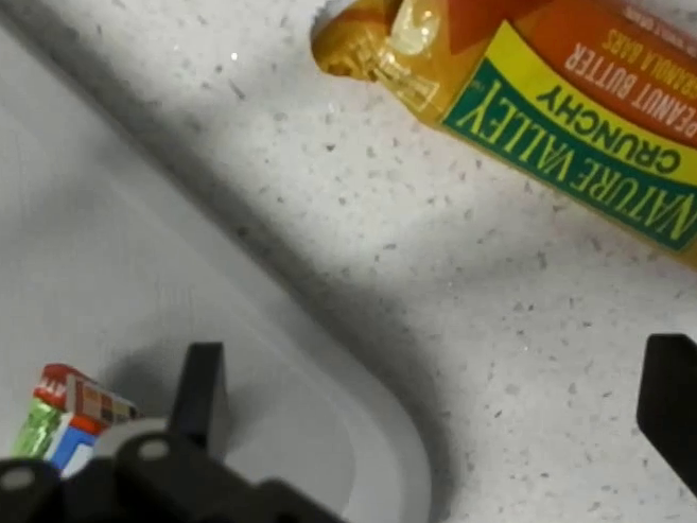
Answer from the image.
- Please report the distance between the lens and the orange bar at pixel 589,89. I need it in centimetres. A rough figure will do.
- 17 centimeters
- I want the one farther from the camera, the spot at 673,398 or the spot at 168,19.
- the spot at 168,19
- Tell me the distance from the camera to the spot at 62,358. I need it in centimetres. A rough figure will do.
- 21 centimeters
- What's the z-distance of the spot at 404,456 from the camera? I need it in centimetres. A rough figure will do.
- 21 centimeters
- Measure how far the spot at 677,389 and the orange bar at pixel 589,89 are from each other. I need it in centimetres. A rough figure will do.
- 6 centimeters
